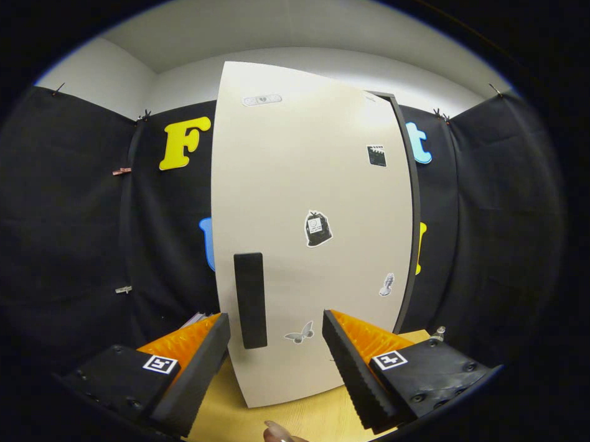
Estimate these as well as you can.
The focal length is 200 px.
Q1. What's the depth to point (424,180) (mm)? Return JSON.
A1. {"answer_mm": 819}

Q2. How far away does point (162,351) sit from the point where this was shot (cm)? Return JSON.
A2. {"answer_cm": 6.9}

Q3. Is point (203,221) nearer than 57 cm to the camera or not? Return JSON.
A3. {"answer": false}

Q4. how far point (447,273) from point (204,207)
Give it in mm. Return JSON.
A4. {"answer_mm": 1264}

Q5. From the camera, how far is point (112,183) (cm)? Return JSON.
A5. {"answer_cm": 67.2}

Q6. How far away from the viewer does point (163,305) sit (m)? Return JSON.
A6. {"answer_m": 0.748}

